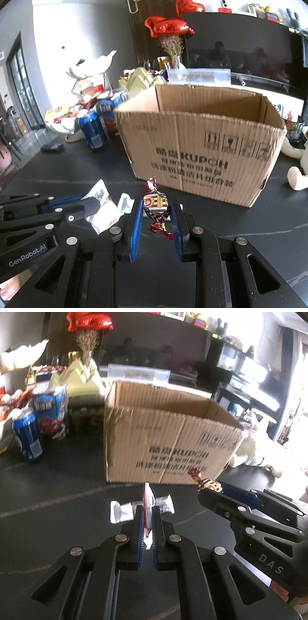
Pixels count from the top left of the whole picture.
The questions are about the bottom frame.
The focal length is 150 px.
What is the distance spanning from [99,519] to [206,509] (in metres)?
0.199

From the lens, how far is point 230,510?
0.103m

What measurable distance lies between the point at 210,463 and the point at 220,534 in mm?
136

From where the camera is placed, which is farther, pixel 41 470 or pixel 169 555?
pixel 41 470

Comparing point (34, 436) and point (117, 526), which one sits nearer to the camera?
point (117, 526)

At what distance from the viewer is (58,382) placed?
313mm

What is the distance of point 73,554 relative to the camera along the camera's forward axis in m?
0.059

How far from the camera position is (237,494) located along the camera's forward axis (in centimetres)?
13.5

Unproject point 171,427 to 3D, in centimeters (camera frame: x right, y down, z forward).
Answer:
(2.3, -5.2, 19.2)

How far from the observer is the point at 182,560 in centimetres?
6.0

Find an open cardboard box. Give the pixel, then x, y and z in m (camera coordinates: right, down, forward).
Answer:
(168, 435), at (0.020, -0.043, 0.201)

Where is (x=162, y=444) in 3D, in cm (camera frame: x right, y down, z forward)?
(1.3, -3.1, 21.3)

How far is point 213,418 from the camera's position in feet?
1.027

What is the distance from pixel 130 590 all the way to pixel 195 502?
0.653ft

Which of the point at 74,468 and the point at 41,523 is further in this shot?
the point at 74,468

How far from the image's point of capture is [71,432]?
13.31 inches

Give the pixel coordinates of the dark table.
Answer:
(31, 501)

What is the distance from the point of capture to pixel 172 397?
0.985 feet

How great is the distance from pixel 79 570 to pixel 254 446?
1.626 ft

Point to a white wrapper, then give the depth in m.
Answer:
(123, 511), 0.213 m
